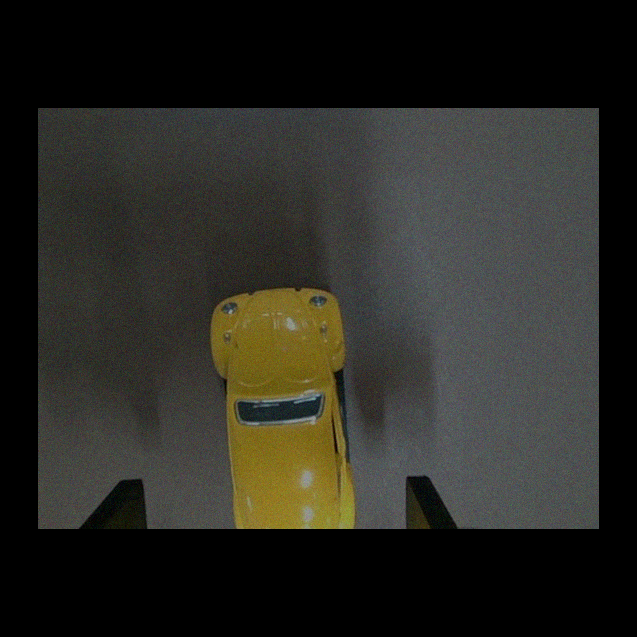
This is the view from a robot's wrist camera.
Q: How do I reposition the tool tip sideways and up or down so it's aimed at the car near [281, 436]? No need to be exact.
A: 0 cm to the right / 2 cm up
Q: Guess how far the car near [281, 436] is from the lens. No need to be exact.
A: 15 cm
